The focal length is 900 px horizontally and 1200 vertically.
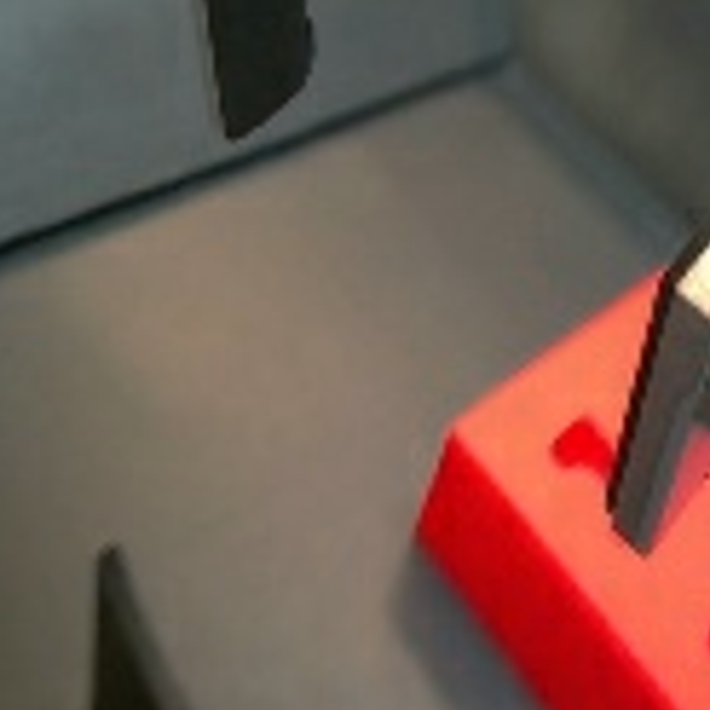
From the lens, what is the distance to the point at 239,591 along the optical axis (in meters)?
0.337

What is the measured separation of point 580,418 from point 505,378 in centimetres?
8.2

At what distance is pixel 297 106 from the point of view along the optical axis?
0.497 meters

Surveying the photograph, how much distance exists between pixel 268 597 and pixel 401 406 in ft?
0.340

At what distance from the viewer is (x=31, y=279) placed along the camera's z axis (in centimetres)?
39.7

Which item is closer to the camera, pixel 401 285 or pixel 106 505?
pixel 106 505

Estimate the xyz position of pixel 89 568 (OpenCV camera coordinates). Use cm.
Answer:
(-9.6, 5.8, 32.7)

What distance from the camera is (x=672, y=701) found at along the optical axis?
29.6 centimetres

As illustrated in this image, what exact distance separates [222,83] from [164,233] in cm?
28.3

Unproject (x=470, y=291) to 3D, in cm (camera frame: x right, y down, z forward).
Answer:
(6.0, -2.4, 47.0)

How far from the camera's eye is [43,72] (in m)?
0.410

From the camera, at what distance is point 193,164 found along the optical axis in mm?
456

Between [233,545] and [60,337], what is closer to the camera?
[233,545]

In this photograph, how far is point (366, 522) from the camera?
0.370 meters

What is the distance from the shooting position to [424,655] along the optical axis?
1.123 feet

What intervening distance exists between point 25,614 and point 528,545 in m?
0.178

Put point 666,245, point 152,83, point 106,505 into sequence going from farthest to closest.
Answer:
point 666,245 > point 152,83 > point 106,505

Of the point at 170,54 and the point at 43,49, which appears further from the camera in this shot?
the point at 170,54

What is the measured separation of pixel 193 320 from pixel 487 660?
17.1cm

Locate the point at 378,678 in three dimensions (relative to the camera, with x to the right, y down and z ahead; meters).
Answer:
(0.009, 0.091, 0.331)

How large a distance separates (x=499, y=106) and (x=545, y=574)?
1.025 feet

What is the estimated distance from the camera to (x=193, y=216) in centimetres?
44.7

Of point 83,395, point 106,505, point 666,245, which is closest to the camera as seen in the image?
point 106,505
